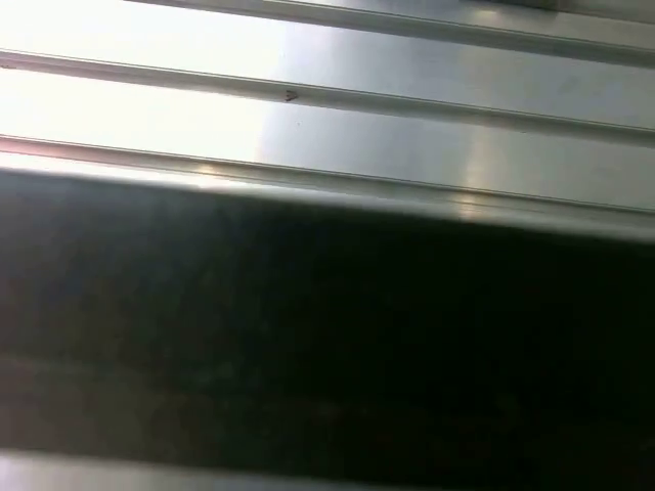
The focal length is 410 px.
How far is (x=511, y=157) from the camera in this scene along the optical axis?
7.83 inches

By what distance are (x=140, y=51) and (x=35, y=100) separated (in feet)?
0.179

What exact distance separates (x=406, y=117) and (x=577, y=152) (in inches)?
3.44

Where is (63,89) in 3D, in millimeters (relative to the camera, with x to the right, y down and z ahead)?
(-124, -76, 190)

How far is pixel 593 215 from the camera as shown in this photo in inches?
7.86

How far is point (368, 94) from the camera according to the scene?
0.642ft

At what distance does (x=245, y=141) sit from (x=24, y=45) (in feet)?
0.368

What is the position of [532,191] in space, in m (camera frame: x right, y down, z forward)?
(0.102, -0.029, 0.198)

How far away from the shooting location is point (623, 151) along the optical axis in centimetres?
20.2

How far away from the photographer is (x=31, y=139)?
18.8 cm

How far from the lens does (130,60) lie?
0.190 meters

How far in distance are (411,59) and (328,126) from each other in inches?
2.08

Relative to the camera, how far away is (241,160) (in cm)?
19.2

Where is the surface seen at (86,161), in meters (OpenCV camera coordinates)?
(-0.113, -0.042, 0.191)

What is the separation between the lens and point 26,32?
0.619 feet

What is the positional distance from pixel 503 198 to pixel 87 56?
0.691 ft

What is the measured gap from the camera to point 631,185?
0.201 metres

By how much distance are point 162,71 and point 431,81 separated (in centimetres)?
12.9
